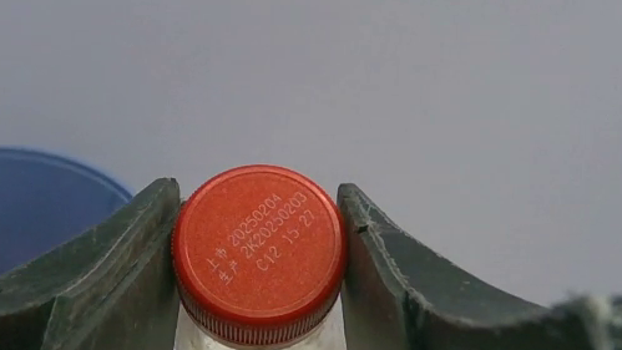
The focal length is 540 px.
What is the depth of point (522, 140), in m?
0.653
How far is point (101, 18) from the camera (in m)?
0.536
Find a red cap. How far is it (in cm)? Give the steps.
Position in the image: (259, 233)
Edges: (259, 166), (259, 345)
Span in pixels = 345 - 166 = 179 px
Actual span ~ 4.1 cm
Distance from the camera = focal length * actual span / span in pixels = 540 * 4.1 / 179 = 12.4 cm
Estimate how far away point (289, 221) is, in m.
0.126
